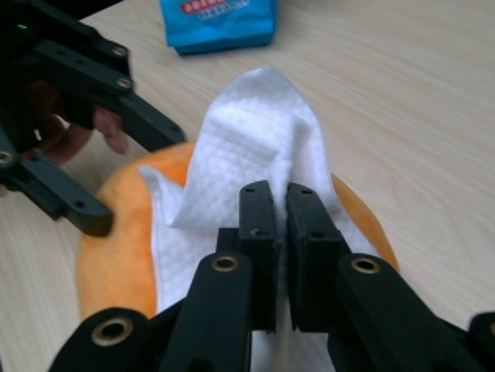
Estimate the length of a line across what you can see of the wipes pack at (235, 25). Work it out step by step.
Actual span ≈ 10.7 cm
Edge pixels: (166, 25), (274, 25)
Apparent span = 274 - 166 = 108 px
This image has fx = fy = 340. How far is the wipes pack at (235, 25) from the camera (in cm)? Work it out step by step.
Depth = focal length × actual span / apparent span = 340 × 10.7 / 108 = 33.7 cm
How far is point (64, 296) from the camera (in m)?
0.206
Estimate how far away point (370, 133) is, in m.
0.254
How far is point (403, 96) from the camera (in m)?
0.275
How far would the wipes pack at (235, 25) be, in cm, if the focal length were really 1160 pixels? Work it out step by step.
Depth = focal length × actual span / apparent span = 1160 × 10.7 / 108 = 114.9 cm
